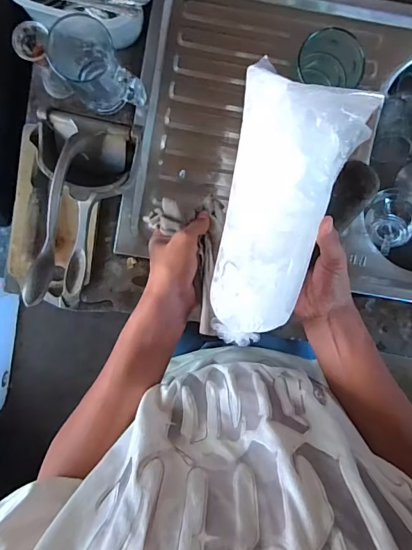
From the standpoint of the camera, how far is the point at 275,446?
31.2 centimetres

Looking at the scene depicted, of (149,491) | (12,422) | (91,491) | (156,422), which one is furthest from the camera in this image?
(12,422)

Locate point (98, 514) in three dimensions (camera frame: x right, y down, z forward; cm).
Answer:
(-8.1, 18.0, 30.5)

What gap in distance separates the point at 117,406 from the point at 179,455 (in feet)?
0.351

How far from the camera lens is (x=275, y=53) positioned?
60.1 centimetres

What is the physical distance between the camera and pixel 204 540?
0.797 feet

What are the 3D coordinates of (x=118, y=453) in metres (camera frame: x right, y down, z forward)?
(-0.081, 0.166, 0.377)

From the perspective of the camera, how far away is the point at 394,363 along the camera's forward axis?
1.434m

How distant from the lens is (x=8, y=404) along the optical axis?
4.658 ft

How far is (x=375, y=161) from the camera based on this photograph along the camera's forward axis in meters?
0.654

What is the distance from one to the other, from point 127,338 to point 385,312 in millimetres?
385

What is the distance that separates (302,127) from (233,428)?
0.264 m

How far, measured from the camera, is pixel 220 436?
1.157 ft

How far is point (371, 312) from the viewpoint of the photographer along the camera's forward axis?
59.1 centimetres

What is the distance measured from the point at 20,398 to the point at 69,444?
1.160 metres

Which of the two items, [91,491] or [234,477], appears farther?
[91,491]

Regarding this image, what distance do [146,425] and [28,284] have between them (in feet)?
0.577

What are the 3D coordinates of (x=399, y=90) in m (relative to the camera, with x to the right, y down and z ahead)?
(0.303, -0.289, 0.635)

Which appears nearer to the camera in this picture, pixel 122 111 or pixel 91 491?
pixel 91 491

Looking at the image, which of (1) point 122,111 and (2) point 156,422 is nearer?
(2) point 156,422

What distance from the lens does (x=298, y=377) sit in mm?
415

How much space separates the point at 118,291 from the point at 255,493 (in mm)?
361

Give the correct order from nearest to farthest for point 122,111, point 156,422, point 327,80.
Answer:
point 156,422
point 327,80
point 122,111
